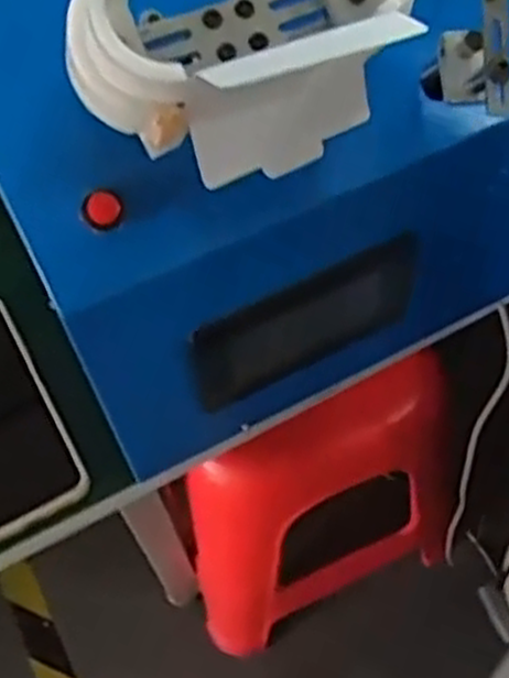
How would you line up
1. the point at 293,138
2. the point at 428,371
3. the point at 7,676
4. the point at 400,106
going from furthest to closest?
the point at 7,676 → the point at 428,371 → the point at 400,106 → the point at 293,138

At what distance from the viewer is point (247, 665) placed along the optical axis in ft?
4.068

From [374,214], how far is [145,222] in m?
0.127

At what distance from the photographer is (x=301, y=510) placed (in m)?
0.931

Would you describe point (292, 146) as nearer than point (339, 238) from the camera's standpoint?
Yes

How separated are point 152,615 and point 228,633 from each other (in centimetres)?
12.3

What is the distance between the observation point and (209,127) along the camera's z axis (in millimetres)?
331

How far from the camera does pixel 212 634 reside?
1.211 m

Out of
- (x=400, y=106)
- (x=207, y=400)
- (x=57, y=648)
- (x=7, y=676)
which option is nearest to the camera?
(x=400, y=106)

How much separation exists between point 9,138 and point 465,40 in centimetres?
20.6

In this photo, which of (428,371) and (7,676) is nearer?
(428,371)

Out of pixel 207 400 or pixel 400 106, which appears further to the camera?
pixel 207 400

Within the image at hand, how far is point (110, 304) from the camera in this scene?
1.304ft

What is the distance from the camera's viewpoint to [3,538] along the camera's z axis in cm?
55.2

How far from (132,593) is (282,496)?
420 mm

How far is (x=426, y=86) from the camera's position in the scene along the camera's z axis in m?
0.423

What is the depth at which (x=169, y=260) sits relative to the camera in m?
0.395

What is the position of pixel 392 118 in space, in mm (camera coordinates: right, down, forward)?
(69, -110, 416)

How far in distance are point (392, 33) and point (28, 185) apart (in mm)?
177

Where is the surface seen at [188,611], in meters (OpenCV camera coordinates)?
(-0.086, 0.379, 1.242)

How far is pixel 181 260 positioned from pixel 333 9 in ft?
0.431

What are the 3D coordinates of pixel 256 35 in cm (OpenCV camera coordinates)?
(0.1, -13.1, 36.5)

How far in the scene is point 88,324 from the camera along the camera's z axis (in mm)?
399
